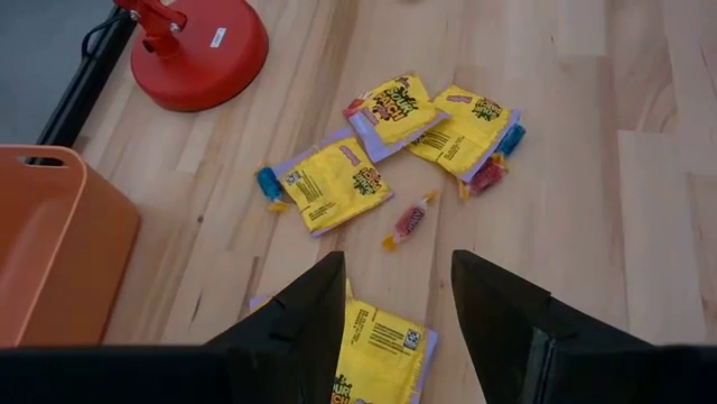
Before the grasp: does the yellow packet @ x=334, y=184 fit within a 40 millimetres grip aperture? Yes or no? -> no
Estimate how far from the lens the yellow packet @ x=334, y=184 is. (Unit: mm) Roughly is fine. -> Approximately 309 millimetres.
